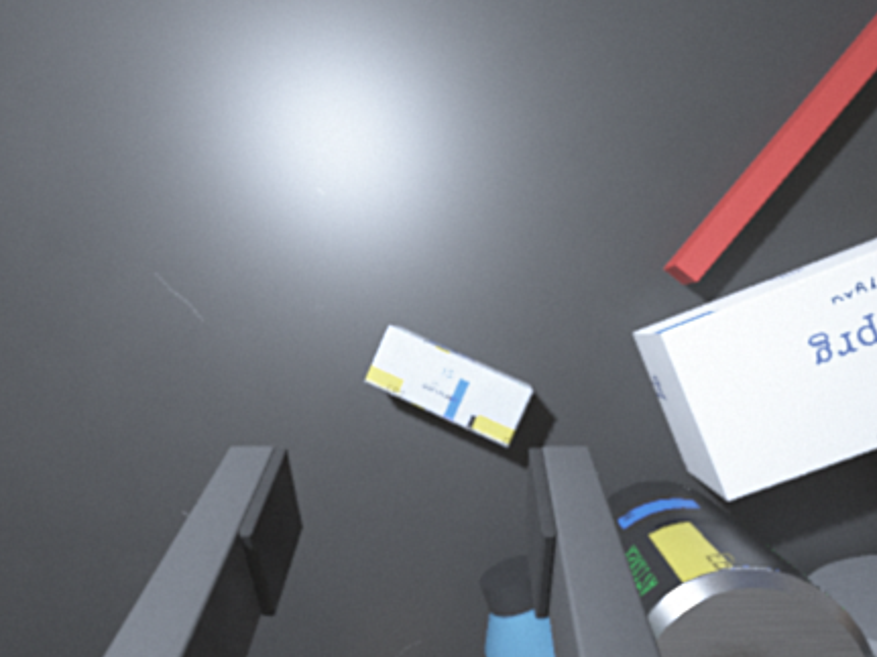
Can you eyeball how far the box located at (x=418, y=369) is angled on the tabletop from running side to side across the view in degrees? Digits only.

24

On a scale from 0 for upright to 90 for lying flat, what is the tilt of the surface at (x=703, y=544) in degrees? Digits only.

0

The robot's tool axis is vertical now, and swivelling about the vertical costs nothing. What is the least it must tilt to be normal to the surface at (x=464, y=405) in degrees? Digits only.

0

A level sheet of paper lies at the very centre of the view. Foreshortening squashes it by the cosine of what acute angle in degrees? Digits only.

6

